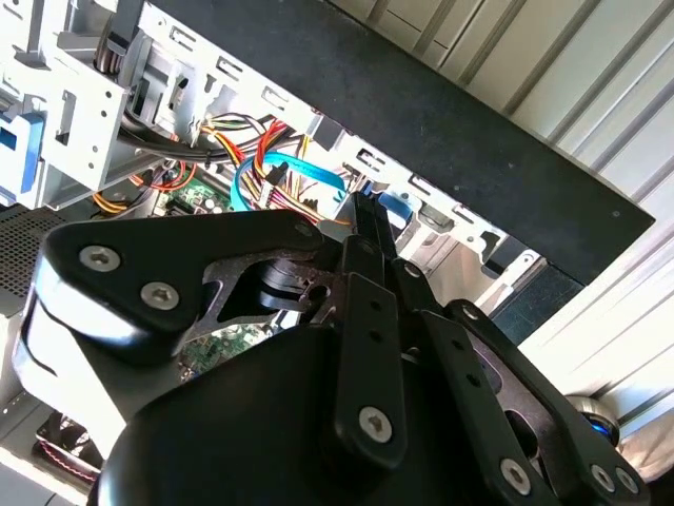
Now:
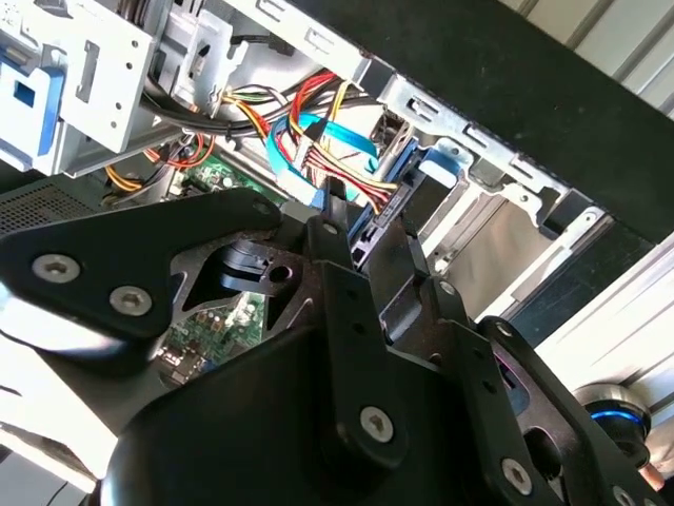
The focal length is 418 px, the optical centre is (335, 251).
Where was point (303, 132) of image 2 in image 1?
[265, 176]
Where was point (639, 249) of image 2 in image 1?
[571, 289]
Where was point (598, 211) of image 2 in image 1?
[534, 254]
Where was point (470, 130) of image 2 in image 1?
[414, 179]
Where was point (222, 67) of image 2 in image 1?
[200, 101]
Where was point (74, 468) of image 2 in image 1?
[61, 480]
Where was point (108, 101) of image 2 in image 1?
[86, 144]
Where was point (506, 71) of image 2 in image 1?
[442, 130]
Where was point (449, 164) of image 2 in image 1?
[400, 207]
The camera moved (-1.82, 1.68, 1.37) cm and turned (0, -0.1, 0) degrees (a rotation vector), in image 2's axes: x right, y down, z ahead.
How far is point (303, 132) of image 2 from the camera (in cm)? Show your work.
In image 1: (265, 176)
Lens distortion: small
Without the rotation = (265, 176) rotated by (0, 0.1, 0) degrees = (266, 176)
Disparity in y = 176 - 132 = 44 px
Pixels from centre = 176 - 251 = -75 px
Depth = (focal length × move down - pixels from centre × move ahead) / disparity = (418 × 1.68 - (-75) × 1.37) / 44 = (702.24 - (-102.75)) / 44 = 804.99 / 44 = 18.3 cm
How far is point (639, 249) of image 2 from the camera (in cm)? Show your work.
In image 1: (571, 289)
Lens distortion: small
Without the rotation = (571, 289) rotated by (0, 0.1, 0) degrees = (572, 289)
Disparity in x = 572 - 639 = -67 px
Pixels from centre = 572 - 335 = 237 px
Depth = (focal length × move right - pixels from centre × move ahead) / disparity = (418 × (-1.82) - 237 × 1.37) / (-67) = (-760.76 - 324.69) / (-67) = -1085.45 / (-67) = 16.2 cm
